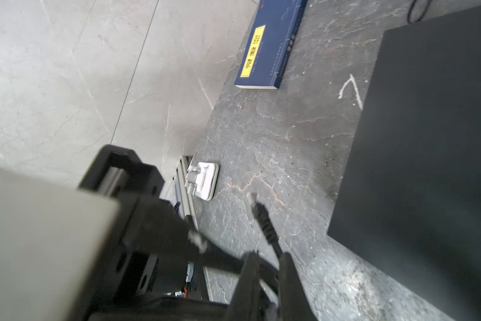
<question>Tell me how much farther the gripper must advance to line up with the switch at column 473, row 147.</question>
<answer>3.5 cm</answer>
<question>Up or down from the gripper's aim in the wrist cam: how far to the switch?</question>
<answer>3.5 cm up</answer>
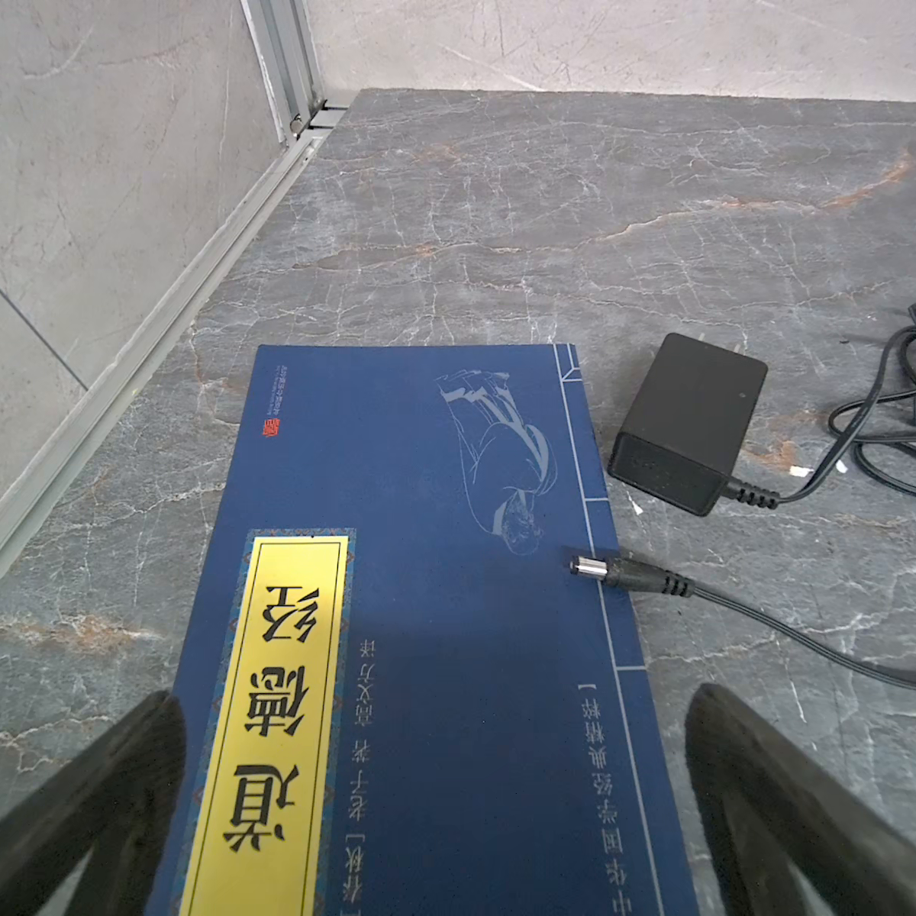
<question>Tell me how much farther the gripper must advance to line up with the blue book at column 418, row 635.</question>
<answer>4.6 cm</answer>
